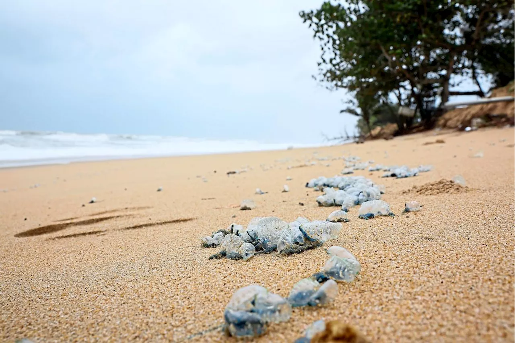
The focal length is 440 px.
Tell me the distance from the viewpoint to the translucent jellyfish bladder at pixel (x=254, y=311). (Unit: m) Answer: 0.408 meters.
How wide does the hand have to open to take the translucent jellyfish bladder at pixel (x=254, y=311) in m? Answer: 0.060 meters.
